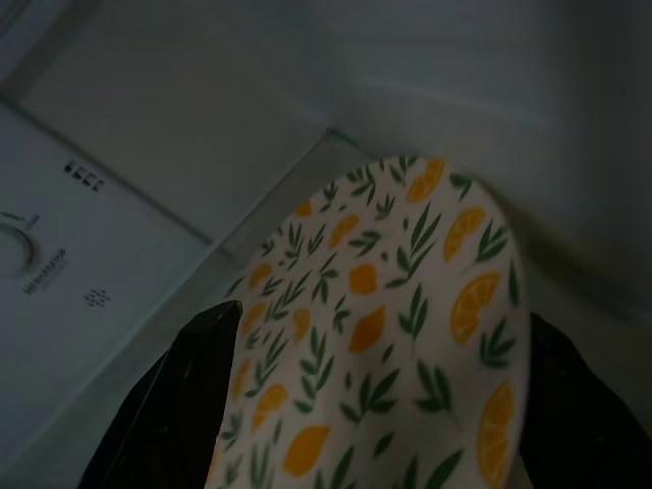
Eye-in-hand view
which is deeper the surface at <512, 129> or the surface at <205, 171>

I'd go with the surface at <205, 171>.

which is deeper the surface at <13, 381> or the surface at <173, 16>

I'd go with the surface at <13, 381>.

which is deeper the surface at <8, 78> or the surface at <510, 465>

I'd go with the surface at <8, 78>.

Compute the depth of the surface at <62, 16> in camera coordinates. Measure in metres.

About 0.242 m.

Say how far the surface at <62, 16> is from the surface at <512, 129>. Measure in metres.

It's about 0.269 m.

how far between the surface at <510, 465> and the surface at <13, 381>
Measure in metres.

My estimate is 0.368 m.

